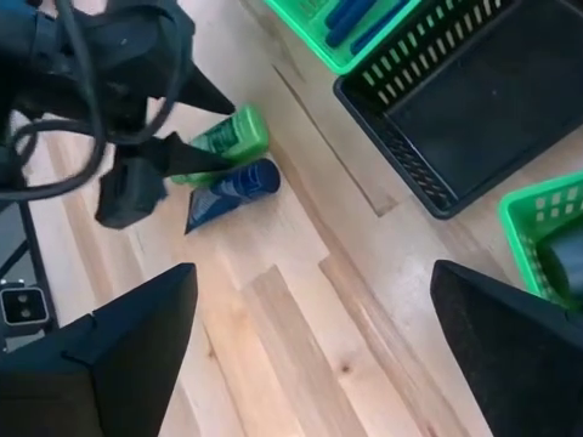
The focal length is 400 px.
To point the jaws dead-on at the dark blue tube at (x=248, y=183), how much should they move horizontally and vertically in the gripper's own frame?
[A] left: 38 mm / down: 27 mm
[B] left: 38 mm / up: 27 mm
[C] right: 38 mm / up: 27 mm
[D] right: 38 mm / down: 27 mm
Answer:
A
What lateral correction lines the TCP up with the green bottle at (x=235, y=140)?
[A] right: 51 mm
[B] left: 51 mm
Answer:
B
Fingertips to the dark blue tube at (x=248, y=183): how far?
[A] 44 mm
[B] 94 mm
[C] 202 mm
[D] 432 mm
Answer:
C
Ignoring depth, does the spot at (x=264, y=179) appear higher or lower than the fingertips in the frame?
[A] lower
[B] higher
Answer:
B
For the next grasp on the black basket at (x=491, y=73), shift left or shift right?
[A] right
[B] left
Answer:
A
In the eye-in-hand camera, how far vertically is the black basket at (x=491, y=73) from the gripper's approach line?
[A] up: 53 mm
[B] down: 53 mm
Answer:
A
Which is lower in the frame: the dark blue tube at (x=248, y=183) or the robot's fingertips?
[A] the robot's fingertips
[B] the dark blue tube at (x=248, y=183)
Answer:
A
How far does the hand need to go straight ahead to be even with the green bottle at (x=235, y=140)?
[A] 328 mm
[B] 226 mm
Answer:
B
